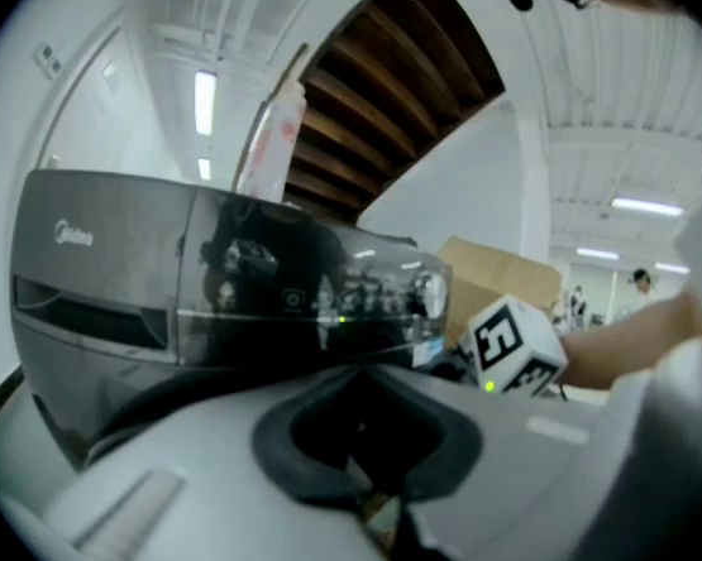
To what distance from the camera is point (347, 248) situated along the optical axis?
6.95 inches

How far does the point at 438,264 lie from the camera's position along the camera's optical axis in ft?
0.916

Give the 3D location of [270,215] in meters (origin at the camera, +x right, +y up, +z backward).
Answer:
(-0.062, 0.050, -0.135)

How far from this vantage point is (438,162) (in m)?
1.469

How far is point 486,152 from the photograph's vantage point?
1146 mm

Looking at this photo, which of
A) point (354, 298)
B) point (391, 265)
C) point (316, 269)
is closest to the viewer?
point (316, 269)

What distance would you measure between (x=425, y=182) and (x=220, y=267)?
6.224ft

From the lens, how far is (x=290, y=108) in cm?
18.6

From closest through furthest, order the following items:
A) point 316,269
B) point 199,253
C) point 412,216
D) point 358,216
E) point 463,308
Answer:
point 199,253 → point 316,269 → point 463,308 → point 412,216 → point 358,216

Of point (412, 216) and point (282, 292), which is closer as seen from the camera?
point (282, 292)

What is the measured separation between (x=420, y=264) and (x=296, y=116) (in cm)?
25.7

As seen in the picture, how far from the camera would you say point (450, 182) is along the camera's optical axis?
1.402 metres

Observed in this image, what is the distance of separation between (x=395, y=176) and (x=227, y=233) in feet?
6.545

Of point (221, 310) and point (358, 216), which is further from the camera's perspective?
point (358, 216)

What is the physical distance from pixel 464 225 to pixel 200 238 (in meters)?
1.650

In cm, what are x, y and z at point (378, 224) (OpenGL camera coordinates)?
(30.8, 62.6, -203.4)

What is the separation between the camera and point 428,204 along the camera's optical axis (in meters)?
1.581

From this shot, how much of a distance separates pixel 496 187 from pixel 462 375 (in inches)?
62.26

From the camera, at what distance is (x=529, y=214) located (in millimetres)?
1037

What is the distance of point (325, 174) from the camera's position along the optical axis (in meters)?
1.646

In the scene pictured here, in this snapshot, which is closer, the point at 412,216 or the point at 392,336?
the point at 392,336

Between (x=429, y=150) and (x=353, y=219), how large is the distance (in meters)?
1.174

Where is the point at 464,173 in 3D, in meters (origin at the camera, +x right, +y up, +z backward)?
(0.952, 0.894, -1.305)
